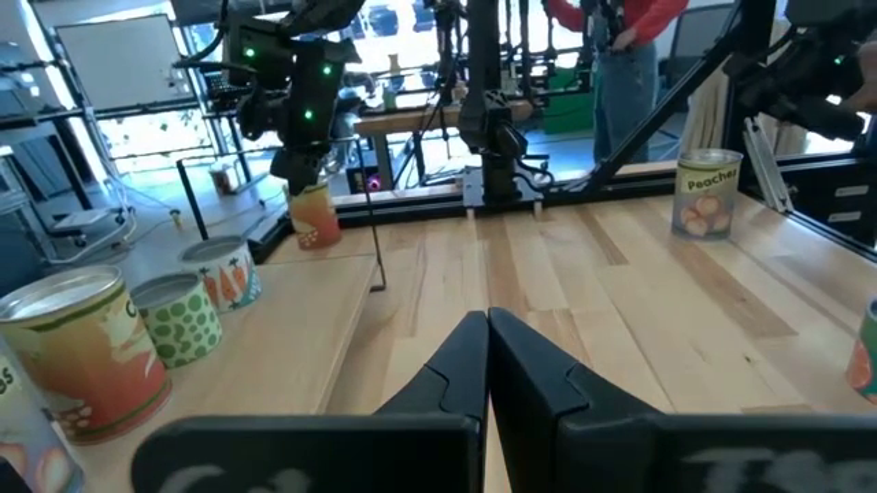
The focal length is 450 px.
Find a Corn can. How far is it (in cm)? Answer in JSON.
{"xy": [71, 322], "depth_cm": 26.1}
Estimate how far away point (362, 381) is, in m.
0.383
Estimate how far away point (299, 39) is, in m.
0.494
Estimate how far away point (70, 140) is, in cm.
333.3
